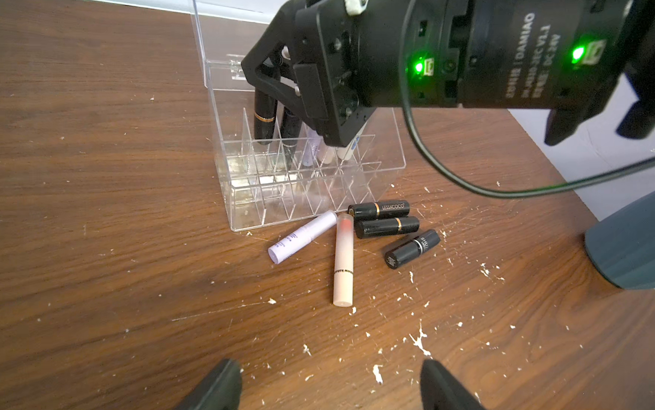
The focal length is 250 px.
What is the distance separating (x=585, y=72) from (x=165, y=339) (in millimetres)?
279

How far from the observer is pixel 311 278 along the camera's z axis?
0.815 ft

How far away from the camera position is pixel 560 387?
27.7 centimetres

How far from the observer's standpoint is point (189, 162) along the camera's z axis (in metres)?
0.27

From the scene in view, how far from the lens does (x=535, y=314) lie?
0.32m

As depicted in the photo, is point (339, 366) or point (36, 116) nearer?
point (339, 366)

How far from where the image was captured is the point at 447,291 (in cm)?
29.4

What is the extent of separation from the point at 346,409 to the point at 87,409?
0.18m

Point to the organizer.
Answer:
(248, 195)

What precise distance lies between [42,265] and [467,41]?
30.7 cm

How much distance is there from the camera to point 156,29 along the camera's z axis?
36.8 centimetres

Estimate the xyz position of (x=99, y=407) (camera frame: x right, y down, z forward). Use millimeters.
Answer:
(-152, 125, 157)

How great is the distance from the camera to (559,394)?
27.2cm

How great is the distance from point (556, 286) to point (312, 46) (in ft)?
1.50

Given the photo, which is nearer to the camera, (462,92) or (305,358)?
(462,92)

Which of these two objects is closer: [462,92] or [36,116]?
[462,92]

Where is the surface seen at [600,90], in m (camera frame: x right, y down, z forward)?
(0.104, -0.041, 0.099)

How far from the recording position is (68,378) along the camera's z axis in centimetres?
16.0
